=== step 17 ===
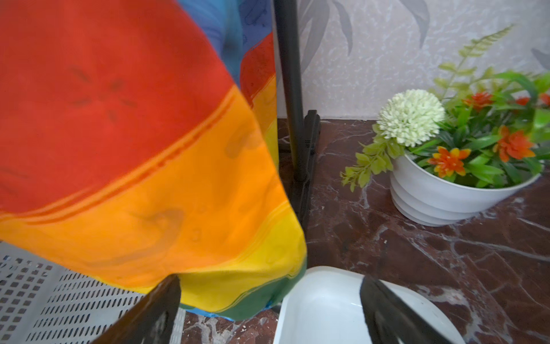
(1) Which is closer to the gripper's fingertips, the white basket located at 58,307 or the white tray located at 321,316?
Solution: The white tray.
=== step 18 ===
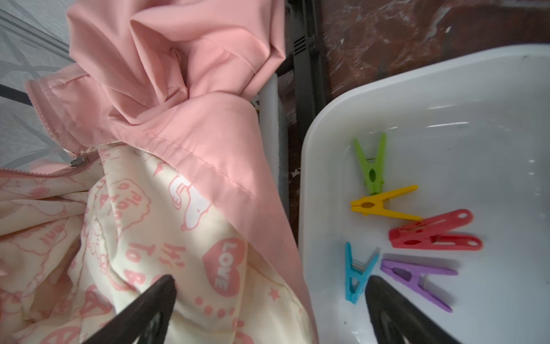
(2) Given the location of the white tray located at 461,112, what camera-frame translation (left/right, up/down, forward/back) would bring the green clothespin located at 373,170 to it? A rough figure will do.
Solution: 0.05 metres right, 0.04 metres up and 0.04 metres back.
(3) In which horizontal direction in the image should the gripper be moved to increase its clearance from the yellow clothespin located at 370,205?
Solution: Left.
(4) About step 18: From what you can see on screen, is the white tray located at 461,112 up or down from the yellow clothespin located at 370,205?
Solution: Up.
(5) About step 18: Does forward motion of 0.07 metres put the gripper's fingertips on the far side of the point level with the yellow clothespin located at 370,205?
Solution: No.
